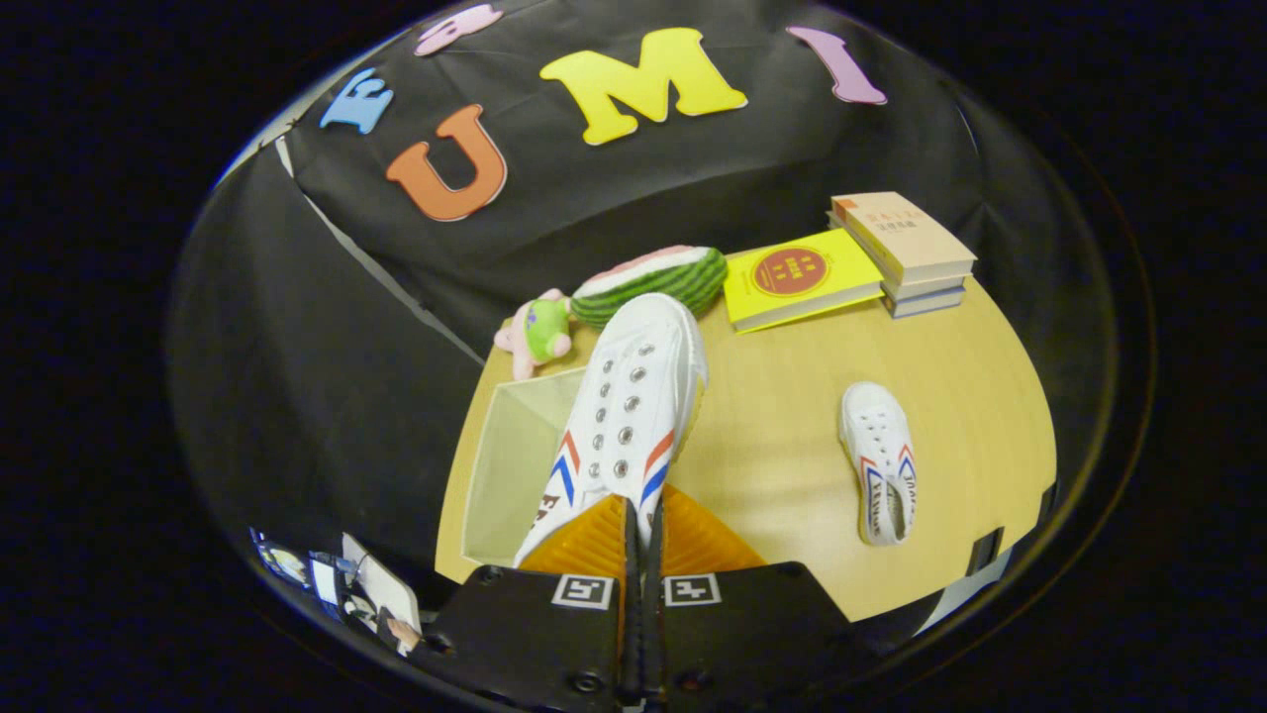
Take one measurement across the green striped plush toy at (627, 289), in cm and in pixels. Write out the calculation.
Real size ≈ 27.7 cm
Endpoints: (571, 298), (726, 274)
Apparent size = √((726 - 571)² + (298 - 274)²) = 157 px
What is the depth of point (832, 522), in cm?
27.5
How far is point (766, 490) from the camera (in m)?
0.34
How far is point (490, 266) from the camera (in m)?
0.75
